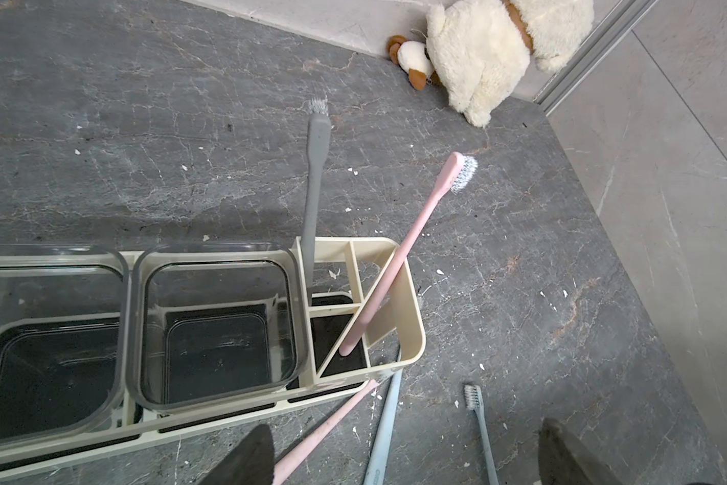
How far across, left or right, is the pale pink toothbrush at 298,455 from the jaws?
About 8.1 cm to the left, I think.
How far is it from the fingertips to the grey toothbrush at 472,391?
Approximately 27.1 cm.
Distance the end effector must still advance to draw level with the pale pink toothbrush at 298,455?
9.9 cm.
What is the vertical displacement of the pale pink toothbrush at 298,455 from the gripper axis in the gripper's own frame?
15.0 cm down.
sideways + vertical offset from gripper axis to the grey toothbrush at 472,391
You'd move 6.4 cm to the right and 18.5 cm down.
